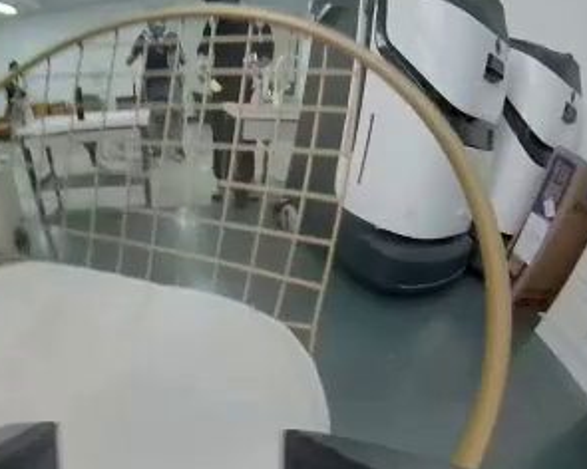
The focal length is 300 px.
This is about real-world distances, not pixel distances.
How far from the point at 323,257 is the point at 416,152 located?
55.4cm

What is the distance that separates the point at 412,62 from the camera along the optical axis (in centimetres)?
95.0

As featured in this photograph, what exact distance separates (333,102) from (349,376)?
3.149 ft

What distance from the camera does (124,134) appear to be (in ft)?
4.537

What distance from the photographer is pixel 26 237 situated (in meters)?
1.107

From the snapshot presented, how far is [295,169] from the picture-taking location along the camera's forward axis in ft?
4.704

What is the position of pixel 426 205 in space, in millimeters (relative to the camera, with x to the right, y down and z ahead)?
(455, -102, 1091)

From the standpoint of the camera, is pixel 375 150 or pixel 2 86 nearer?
pixel 2 86

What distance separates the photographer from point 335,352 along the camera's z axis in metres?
0.878

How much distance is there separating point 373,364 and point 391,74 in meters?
0.807

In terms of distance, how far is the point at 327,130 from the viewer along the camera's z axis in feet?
4.079

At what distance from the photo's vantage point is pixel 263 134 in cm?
186.8

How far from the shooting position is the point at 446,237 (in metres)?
1.230

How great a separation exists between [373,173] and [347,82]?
1.137 ft

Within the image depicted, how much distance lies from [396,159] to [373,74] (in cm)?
29.4

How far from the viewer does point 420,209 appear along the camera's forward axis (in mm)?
1089

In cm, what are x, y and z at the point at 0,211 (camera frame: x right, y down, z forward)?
(-118.3, -15.3, 86.9)

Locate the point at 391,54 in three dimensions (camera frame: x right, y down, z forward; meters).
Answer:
(0.344, -0.572, 0.984)

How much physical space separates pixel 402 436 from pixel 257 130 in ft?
5.473
